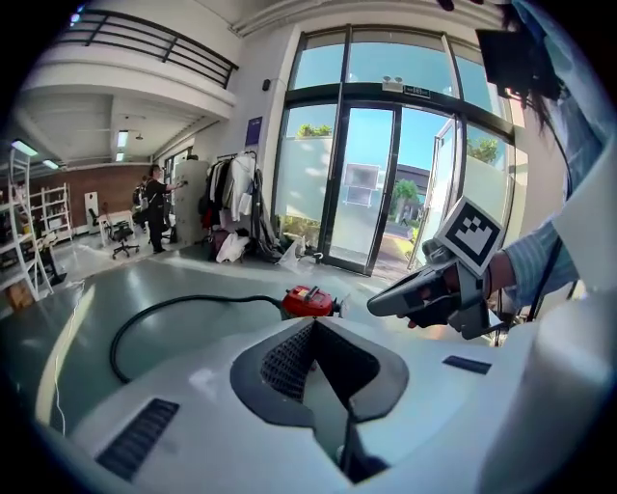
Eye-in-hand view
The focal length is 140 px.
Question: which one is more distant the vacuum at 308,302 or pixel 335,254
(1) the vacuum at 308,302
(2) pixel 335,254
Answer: 2

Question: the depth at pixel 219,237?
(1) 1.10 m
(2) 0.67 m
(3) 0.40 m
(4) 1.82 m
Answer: 4

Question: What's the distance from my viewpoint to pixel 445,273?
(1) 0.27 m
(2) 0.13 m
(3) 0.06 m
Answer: 2

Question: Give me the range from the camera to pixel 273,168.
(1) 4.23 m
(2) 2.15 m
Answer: 2

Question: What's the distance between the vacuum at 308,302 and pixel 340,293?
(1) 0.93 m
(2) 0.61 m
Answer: 1

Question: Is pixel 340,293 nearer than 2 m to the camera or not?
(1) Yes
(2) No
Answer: 1

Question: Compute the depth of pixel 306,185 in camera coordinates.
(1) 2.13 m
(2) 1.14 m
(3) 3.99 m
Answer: 1

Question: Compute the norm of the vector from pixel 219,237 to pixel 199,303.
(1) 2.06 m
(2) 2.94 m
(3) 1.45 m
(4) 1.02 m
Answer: 4

